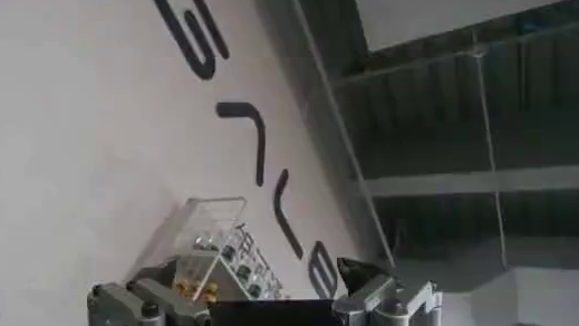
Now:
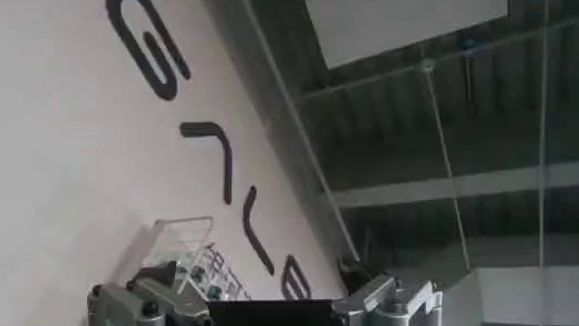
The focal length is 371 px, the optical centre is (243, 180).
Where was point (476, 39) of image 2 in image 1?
[536, 24]
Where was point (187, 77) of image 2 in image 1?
[226, 57]
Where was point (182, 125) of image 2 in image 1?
[218, 105]
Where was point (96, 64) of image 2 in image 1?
[138, 42]
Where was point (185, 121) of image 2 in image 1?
[221, 100]
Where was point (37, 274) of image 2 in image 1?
[77, 243]
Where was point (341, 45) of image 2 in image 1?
[386, 27]
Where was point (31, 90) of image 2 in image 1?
[76, 67]
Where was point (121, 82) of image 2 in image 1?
[161, 60]
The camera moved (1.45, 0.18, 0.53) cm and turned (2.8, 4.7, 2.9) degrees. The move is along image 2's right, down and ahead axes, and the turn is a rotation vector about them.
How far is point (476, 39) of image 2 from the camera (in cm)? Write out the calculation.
Same point in image 1: (536, 24)
Lens distortion: small
With the camera's turn undone = (536, 24) rotated by (-2.8, -4.7, -2.9) degrees = (478, 40)
Parallax in x = 478 - 476 = 2 px, too small to triangulate
Estimated depth ~ 236.2 cm
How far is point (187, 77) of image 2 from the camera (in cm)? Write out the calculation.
Same point in image 1: (226, 57)
Lens distortion: small
With the camera's turn undone = (226, 57) rotated by (-2.8, -4.7, -2.9) degrees = (190, 78)
Parallax in x = 190 - 187 = 3 px, too small to triangulate
Estimated depth ~ 196.6 cm
